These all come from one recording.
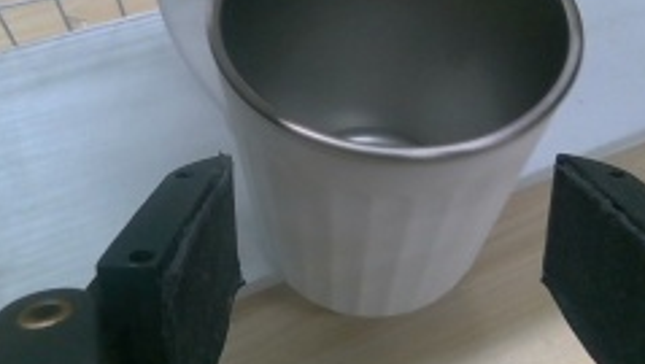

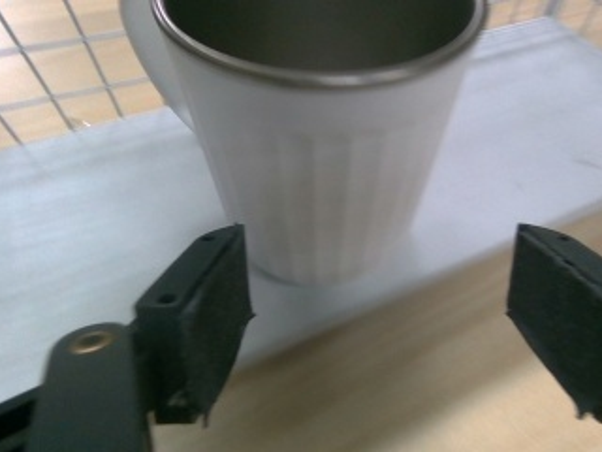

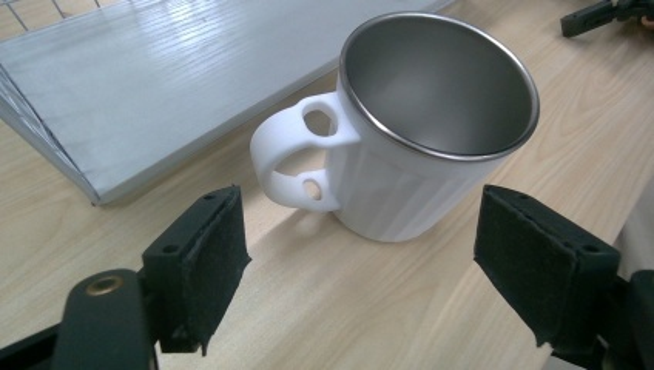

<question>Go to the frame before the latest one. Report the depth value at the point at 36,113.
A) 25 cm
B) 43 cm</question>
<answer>A</answer>
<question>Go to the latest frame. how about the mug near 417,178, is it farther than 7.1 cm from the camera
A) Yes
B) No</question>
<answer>A</answer>
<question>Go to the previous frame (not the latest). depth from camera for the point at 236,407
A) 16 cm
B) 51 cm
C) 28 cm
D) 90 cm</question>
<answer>A</answer>
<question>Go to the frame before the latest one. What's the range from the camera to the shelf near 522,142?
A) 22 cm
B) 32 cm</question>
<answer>A</answer>
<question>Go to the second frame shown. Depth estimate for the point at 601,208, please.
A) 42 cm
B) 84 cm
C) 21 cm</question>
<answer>C</answer>
